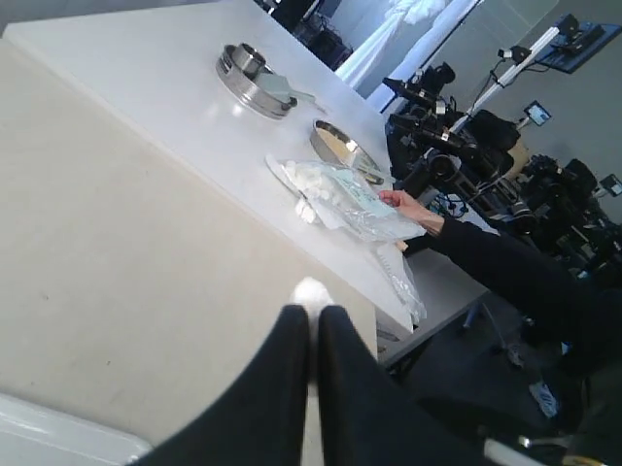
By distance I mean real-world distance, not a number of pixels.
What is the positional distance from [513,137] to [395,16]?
48.24 inches

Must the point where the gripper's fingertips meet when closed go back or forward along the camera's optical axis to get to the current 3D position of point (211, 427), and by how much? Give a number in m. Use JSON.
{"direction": "back", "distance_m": 0.052}

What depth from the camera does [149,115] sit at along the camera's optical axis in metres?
0.735

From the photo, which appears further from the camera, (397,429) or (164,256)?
(164,256)

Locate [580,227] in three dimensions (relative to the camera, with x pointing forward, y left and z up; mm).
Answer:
(1839, -1032, -63)

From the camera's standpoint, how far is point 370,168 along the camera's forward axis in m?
1.208

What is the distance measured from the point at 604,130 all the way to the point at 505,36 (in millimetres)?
1459

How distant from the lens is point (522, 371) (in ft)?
9.568

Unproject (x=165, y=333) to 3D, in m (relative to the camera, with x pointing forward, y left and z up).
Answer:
(0.456, 0.136, -0.116)

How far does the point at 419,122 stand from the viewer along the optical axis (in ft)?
4.252

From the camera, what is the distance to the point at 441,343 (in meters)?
2.530

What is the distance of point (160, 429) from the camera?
0.384 m

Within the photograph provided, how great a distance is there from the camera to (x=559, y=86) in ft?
16.917

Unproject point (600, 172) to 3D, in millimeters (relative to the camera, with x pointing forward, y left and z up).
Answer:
(5050, -3034, 406)

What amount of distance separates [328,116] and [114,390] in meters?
1.180

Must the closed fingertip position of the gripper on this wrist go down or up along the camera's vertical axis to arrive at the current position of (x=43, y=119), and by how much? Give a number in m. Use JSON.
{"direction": "up", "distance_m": 0.140}

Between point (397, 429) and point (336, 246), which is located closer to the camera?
point (397, 429)

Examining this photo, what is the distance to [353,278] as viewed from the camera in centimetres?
77.3

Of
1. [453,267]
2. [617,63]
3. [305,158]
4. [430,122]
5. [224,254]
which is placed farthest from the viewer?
[617,63]

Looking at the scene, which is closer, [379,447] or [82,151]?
[379,447]

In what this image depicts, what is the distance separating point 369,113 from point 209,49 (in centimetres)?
92.0

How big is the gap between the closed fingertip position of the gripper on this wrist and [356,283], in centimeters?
65.4

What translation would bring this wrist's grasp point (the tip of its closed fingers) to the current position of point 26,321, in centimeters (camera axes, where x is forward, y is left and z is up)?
(25.9, 22.3, -5.5)

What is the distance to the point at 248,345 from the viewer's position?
0.515 m

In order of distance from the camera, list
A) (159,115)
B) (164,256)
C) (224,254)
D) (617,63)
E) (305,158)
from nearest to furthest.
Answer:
(164,256) → (224,254) → (159,115) → (305,158) → (617,63)

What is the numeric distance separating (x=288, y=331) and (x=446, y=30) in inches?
153.74

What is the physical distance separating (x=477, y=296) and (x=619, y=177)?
4374mm
